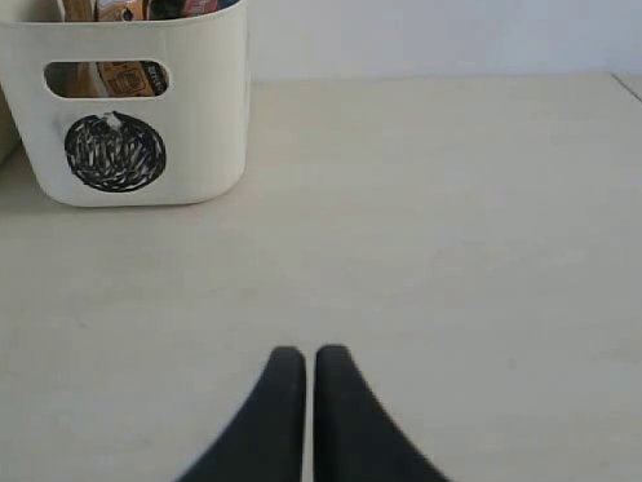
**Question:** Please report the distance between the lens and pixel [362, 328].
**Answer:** 379 mm.

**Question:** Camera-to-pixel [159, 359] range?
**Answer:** 360 mm.

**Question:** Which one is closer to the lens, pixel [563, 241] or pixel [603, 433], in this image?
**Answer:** Pixel [603, 433].

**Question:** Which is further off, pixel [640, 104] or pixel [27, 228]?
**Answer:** Pixel [640, 104].

